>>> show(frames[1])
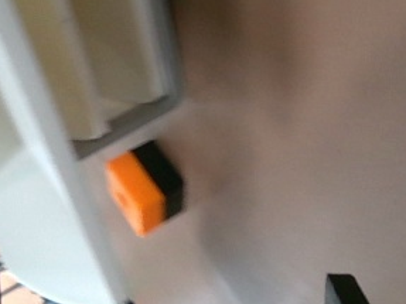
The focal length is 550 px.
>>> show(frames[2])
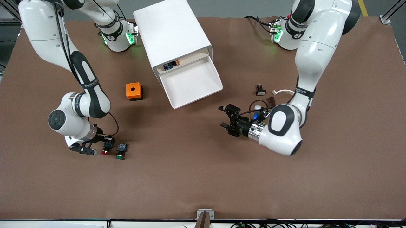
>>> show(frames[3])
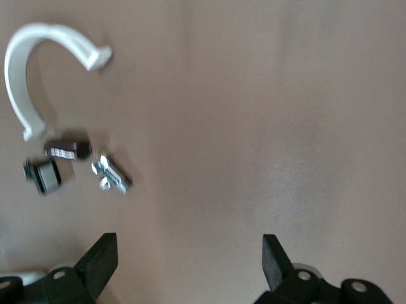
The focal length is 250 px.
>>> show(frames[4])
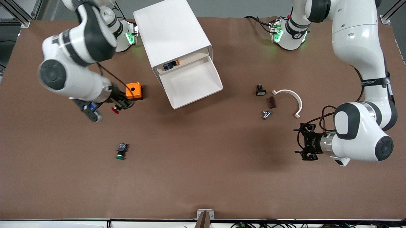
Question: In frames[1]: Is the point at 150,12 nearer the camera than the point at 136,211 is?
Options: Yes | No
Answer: Yes

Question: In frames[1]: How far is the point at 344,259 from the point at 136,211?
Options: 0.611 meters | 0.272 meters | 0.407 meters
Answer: 0.272 meters

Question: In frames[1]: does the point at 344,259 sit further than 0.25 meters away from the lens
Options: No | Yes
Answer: Yes

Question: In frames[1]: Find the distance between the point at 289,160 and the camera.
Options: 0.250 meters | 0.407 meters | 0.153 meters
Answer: 0.407 meters

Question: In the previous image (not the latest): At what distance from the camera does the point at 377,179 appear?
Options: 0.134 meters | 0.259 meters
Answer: 0.259 meters

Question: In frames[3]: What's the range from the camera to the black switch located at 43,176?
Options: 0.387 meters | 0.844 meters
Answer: 0.387 meters

